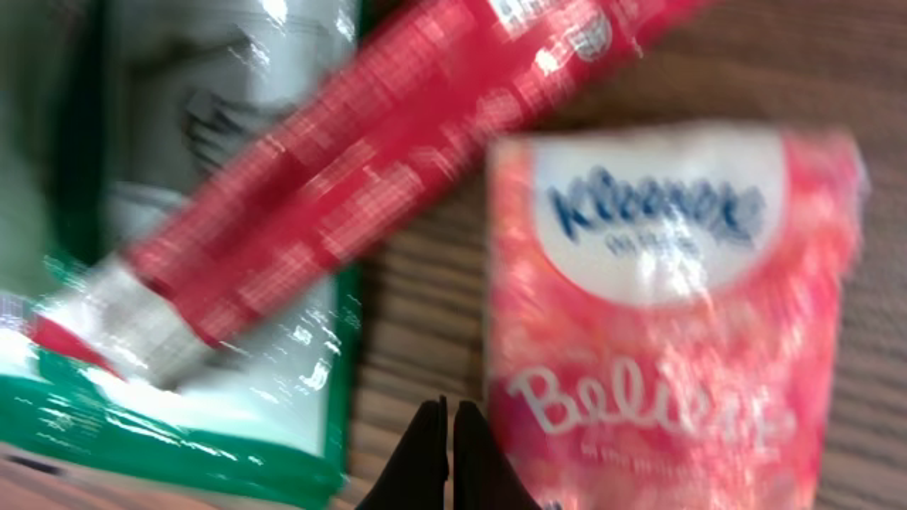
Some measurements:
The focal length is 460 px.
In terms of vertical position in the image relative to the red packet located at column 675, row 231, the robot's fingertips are further down.
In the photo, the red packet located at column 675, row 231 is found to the right of the gripper.
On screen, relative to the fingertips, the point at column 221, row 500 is lower.
